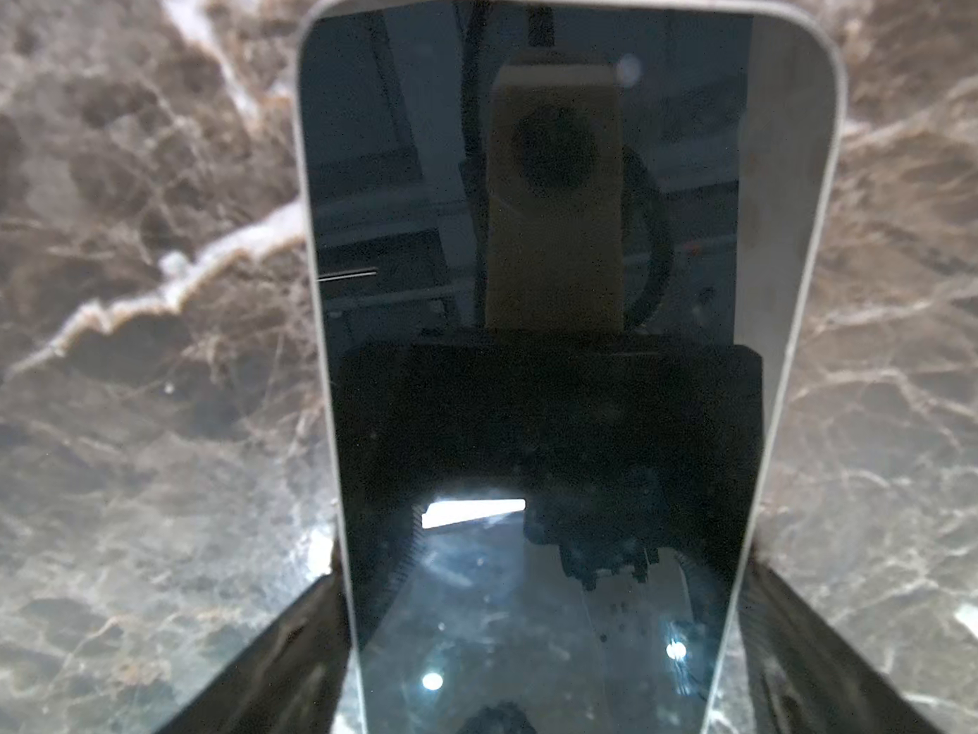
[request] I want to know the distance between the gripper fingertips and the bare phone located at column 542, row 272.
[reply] 6.1 cm
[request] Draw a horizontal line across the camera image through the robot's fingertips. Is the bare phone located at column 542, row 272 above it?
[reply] yes
